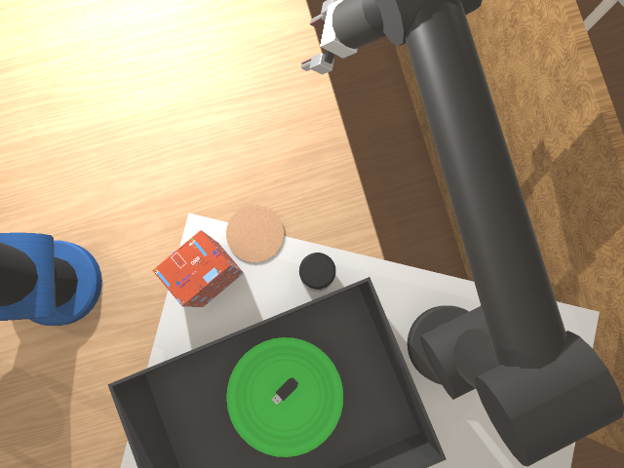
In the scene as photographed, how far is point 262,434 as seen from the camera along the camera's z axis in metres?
0.97

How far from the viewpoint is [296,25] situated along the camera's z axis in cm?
107.4

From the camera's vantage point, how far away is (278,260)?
1.02 m

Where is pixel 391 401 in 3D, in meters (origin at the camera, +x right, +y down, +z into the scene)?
(0.127, 0.267, 0.993)

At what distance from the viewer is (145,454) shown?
0.85m

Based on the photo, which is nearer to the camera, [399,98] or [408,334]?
[408,334]

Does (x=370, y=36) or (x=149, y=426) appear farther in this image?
(x=149, y=426)

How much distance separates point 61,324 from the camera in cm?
98.0

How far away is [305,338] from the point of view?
39.55 inches

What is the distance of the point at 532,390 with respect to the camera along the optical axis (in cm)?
57.6

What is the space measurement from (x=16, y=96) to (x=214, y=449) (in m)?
0.68

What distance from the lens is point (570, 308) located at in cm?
101.4

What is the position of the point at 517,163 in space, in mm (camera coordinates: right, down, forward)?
(416, -143, 1264)

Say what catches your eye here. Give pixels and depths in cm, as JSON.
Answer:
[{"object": "coaster", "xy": [254, 233], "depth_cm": 102.4}, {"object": "plug", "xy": [285, 390], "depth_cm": 98.3}]

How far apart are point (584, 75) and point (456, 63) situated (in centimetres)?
35.8

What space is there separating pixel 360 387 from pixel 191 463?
0.29m

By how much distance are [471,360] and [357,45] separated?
433mm

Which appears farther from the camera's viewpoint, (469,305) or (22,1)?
(22,1)
